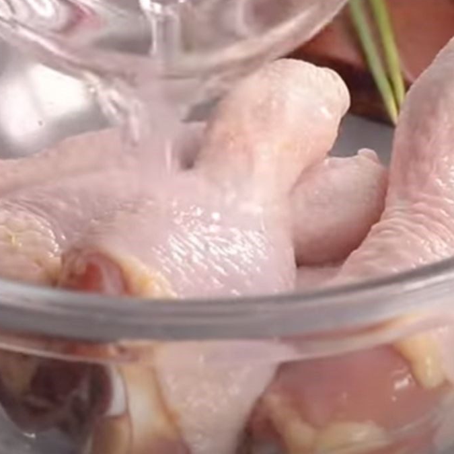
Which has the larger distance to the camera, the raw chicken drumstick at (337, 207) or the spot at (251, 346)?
The raw chicken drumstick at (337, 207) is further away.

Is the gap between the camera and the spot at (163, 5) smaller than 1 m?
yes

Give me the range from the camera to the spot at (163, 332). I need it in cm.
Approximately 60.2 cm.

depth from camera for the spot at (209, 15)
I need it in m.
0.832 m from the camera.

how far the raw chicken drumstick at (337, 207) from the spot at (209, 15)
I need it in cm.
They're about 12.2 cm apart.

